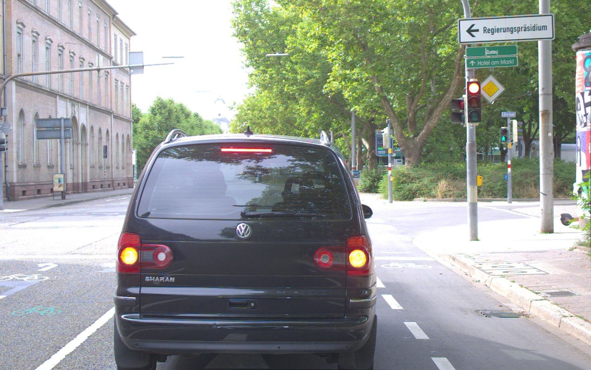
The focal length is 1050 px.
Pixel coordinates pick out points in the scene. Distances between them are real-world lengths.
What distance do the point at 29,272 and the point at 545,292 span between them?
7299mm

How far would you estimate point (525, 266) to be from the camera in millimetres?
15182

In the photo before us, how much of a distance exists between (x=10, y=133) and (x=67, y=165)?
752 inches

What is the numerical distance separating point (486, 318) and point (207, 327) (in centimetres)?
529

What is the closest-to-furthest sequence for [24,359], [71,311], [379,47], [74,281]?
[24,359] → [71,311] → [74,281] → [379,47]

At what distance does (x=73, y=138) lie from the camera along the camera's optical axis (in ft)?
179

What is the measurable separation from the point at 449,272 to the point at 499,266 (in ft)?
2.34

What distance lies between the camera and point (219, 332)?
6288 mm

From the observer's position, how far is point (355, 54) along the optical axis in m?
44.6

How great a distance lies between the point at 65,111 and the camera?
199ft

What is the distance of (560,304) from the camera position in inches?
445

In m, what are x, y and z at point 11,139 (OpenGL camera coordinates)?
(-11.14, 1.62, -41.62)

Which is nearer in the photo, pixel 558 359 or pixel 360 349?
pixel 360 349

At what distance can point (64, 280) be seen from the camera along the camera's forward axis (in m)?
14.1

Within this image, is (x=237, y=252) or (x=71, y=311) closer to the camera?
(x=237, y=252)

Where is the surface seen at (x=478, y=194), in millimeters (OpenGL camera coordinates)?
(7522, -544, -42790)

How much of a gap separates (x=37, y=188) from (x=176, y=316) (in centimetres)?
4862

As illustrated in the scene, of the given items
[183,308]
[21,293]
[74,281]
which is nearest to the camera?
[183,308]

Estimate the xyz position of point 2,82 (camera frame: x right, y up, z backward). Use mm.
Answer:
(-13406, 4485, -48491)

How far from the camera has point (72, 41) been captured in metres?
62.9

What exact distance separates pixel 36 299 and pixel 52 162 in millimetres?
46393

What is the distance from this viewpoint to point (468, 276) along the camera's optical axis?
49.5 feet

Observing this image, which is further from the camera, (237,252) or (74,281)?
(74,281)
